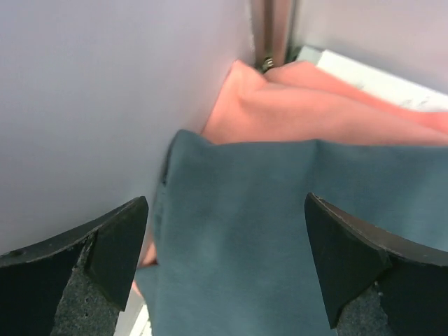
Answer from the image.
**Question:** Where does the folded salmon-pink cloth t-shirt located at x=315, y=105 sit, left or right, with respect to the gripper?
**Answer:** Right.

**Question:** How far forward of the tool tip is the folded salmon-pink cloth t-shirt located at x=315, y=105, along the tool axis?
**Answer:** ~3.6 in.

